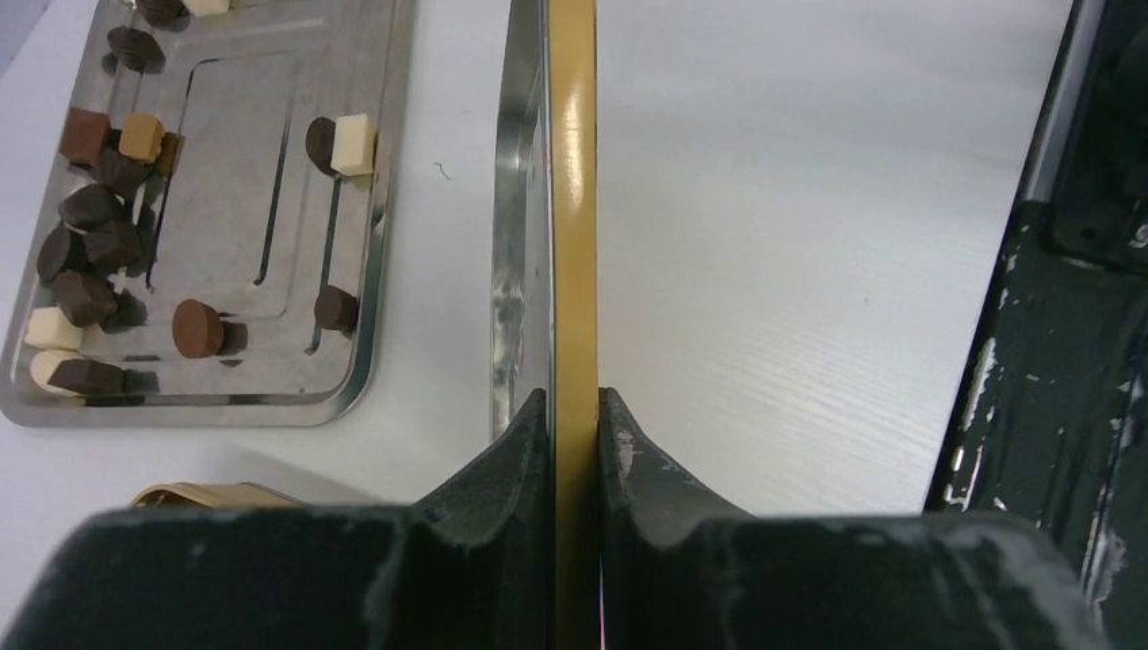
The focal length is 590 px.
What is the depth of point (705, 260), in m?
0.32
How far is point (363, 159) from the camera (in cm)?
35.6
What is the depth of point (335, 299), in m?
0.33
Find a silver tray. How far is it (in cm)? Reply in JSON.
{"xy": [260, 230], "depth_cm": 37.3}
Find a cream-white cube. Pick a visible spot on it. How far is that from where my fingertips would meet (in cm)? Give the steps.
Where the fingertips would meet: at (575, 400), depth ≈ 14.9 cm
Cream-white cube: at (352, 155), depth ≈ 35.7 cm
Forward = object depth - fingertip depth = 35.7 - 14.9 = 20.8 cm
Right of the fingertips ≈ -14.0 cm
Down from the fingertips ≈ -12.4 cm
Distance = √(forward² + right² + down²) = √(20.8² + (-14.0)² + (-12.4)²) = 28.0 cm
